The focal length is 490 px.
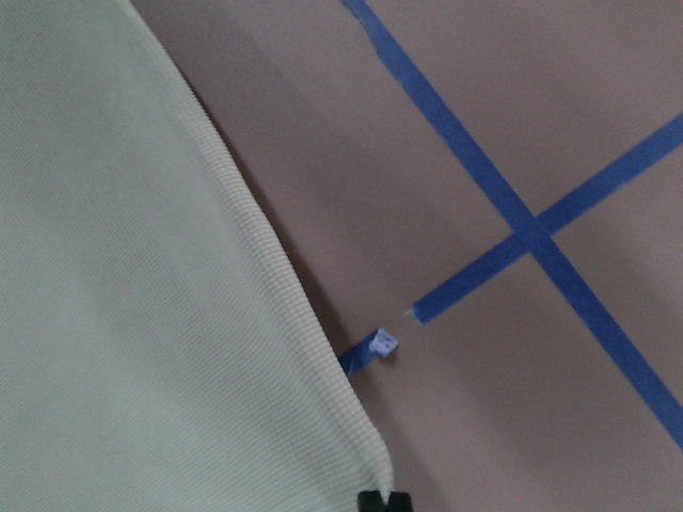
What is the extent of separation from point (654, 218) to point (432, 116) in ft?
0.317

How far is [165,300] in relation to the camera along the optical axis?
0.732ft

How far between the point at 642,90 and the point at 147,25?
0.219 meters

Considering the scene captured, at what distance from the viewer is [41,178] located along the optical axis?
0.241 m

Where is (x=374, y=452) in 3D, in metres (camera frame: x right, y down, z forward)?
(0.010, 0.065, 0.163)

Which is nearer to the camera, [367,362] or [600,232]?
[600,232]

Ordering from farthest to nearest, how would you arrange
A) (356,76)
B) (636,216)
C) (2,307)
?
(2,307) > (356,76) > (636,216)

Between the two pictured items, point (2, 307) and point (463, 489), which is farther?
point (2, 307)

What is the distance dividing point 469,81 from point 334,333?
0.122 metres

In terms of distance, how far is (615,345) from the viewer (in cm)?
19.7

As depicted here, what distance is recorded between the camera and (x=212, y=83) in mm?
228

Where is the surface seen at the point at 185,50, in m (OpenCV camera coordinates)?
(-0.074, -0.095, 0.231)

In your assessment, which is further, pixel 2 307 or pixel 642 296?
pixel 2 307

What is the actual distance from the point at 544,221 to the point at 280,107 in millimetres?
125

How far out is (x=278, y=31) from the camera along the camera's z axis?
223 mm

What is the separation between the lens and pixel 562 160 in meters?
0.200

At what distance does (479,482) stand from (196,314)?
5.56 inches

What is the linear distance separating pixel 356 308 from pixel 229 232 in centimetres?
6.4

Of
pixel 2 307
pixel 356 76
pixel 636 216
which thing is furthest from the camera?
pixel 2 307

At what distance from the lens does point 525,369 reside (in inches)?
8.03

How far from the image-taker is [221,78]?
0.228m

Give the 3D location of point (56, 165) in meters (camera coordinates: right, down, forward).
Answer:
(-0.139, -0.043, 0.240)

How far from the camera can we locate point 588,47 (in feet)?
0.646
